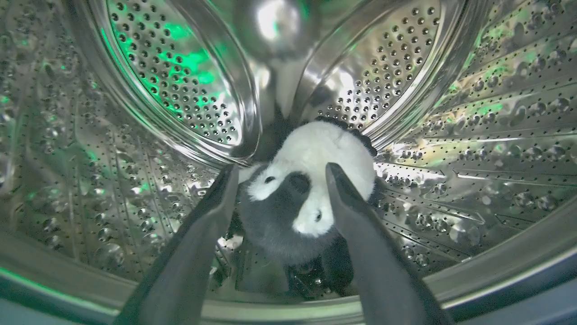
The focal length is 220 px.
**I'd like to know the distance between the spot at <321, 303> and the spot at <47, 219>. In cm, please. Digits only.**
18.5

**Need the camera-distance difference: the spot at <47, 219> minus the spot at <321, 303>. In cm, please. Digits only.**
-4.7

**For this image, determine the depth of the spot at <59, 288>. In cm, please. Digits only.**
10.7

